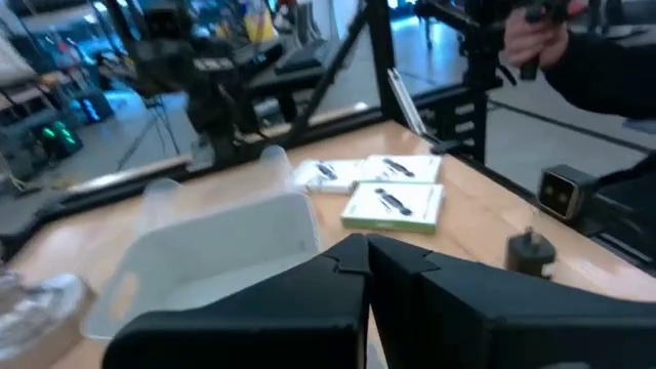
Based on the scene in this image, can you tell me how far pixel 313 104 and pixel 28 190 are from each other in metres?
3.262

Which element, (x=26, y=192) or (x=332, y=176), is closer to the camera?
(x=332, y=176)

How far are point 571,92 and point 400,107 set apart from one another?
0.292 meters

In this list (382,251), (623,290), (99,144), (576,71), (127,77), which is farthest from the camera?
(99,144)

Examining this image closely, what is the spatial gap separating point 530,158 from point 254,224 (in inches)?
77.18

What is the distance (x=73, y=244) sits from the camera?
0.521 m

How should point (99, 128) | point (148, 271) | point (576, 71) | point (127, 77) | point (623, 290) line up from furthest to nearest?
1. point (99, 128)
2. point (576, 71)
3. point (127, 77)
4. point (148, 271)
5. point (623, 290)

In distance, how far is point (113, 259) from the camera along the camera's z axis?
46.0 cm

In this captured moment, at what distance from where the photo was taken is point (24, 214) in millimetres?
2347

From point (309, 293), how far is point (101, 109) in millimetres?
4824

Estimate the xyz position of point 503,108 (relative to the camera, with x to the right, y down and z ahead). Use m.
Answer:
(1.352, -0.622, 2.579)

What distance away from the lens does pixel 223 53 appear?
0.463 metres

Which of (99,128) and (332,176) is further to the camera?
(99,128)

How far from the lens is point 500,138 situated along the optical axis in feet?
7.078

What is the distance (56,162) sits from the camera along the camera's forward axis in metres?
3.225

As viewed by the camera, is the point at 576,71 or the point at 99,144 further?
the point at 99,144

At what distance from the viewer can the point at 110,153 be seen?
309.1cm

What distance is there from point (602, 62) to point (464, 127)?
0.879 ft

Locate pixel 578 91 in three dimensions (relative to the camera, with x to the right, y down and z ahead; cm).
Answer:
(40.6, -15.7, 53.8)

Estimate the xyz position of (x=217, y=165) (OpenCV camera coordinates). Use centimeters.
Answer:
(-21.8, -4.3, 63.8)

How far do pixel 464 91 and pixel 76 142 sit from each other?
158.97 inches

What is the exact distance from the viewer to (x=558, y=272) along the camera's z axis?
29.8cm

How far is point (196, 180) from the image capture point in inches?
25.05
